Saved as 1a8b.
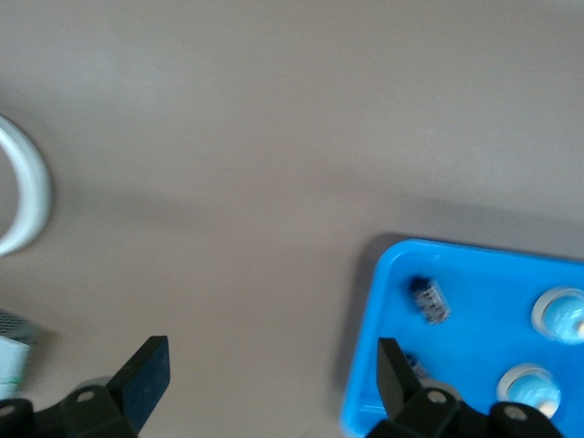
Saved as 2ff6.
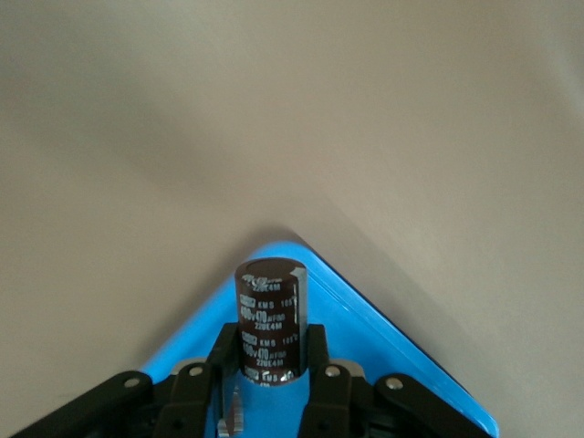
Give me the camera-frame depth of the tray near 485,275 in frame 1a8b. It's about 16.3 inches away.
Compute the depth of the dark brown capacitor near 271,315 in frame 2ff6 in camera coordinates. Roughly 5.5 inches.
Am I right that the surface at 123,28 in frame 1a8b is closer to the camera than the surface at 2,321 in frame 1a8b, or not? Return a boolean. true
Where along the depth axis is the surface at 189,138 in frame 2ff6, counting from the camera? I'd say 12.2 inches.
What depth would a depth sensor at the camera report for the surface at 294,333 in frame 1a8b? About 16.6 inches.
